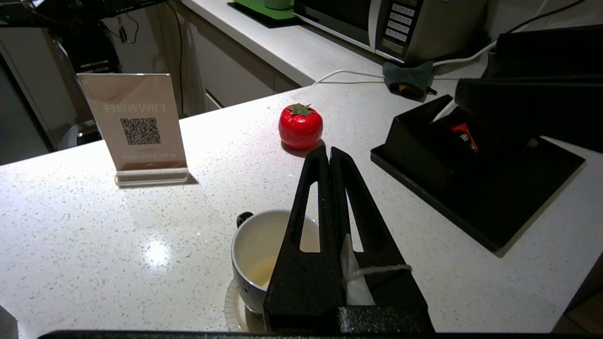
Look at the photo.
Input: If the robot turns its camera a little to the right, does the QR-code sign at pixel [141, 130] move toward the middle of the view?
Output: No.
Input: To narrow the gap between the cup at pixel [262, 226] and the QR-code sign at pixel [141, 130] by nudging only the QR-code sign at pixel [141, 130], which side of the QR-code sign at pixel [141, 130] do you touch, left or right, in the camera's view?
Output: Left.
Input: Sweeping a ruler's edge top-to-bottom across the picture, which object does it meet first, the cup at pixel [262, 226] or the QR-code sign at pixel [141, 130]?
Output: The QR-code sign.
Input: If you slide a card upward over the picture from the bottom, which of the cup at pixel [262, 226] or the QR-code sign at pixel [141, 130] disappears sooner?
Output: The cup.
